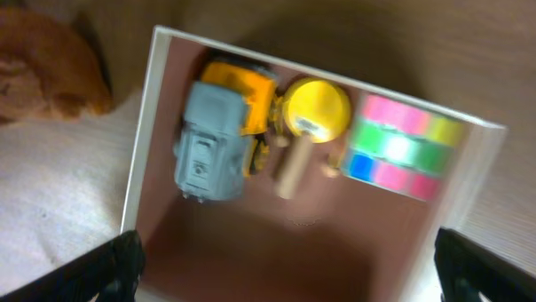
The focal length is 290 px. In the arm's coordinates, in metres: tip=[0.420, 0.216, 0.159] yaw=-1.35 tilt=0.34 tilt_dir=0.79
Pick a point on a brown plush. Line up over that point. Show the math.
Brown plush: at (54, 87)
Spot straight below the gripper: (316, 154)
Gap right in the picture: about -0.208 m
Gap up in the picture: about 0.057 m
Picture right, in the arm's axes = (cos(yaw), sin(yaw)) = (cos(-1.35), sin(-1.35)) = (0.219, -0.976)
Picture up, in the arm's axes = (-sin(yaw), cos(yaw)) = (0.976, 0.219)
Move = gap right * picture right + gap up * picture up = -0.208 * (0.219, -0.976) + 0.057 * (0.976, 0.219) = (0.010, 0.215) m
Goal = tip + move = (0.420, 0.216) + (0.010, 0.215) = (0.430, 0.431) m
Distance to move = sqrt(0.010^2 + 0.215^2) = 0.215 m
Already lined up (within 0.02 m)? 0.215 >= 0.02, so no
